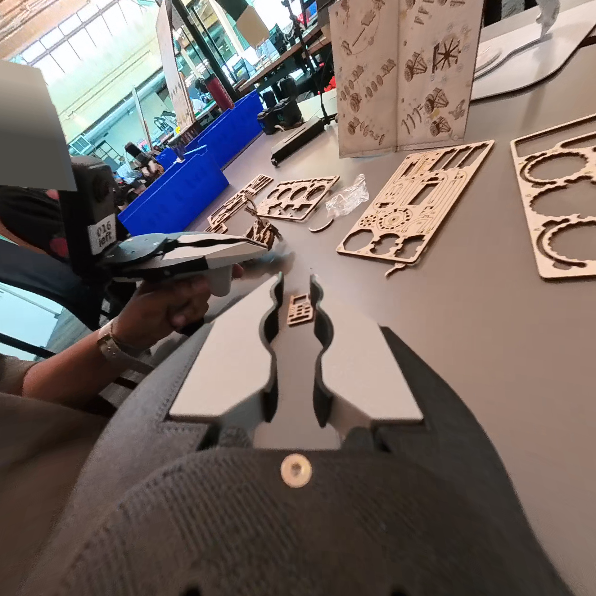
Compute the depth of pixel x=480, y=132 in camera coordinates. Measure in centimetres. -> approx. 27.0 cm
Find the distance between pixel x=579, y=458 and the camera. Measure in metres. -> approx. 0.108 m
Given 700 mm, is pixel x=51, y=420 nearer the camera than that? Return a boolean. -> true
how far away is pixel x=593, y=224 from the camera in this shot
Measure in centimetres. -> approx. 15.9 cm
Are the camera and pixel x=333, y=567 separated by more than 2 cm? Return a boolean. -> true
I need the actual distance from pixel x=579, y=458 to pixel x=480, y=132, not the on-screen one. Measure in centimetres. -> approx. 30.6 cm
